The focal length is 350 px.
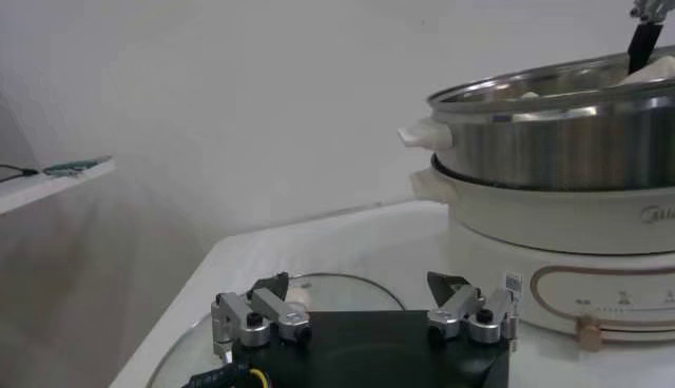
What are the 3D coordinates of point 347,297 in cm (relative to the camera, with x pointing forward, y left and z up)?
(43.8, -0.8, -12.7)

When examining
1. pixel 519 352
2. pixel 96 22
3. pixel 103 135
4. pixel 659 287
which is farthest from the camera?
pixel 103 135

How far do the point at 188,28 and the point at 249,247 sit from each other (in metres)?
0.404

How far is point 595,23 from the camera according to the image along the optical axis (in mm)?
599

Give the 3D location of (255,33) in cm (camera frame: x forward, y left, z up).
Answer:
(60.7, 15.0, 28.9)

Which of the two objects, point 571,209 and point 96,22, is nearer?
point 571,209

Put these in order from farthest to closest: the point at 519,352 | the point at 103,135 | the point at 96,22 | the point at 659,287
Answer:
the point at 103,135 > the point at 96,22 > the point at 519,352 > the point at 659,287

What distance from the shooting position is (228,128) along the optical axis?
661 millimetres

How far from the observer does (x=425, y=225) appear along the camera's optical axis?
0.593 metres

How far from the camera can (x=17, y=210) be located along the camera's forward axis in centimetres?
70.6

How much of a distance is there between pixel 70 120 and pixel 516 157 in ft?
2.508

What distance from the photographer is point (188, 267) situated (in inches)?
29.73

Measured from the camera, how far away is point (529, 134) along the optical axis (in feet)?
0.853

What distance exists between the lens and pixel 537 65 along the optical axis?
2.048 feet

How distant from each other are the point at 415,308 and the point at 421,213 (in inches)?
10.43

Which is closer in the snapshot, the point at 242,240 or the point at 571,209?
the point at 571,209

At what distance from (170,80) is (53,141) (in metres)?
0.269

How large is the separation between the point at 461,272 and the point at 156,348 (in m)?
0.381

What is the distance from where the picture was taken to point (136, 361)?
414 millimetres

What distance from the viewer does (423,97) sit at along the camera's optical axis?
0.646 meters

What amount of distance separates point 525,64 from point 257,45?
0.485 m

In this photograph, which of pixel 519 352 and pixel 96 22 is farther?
pixel 96 22

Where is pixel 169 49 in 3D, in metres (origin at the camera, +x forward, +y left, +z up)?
(0.614, 0.307, 0.265)
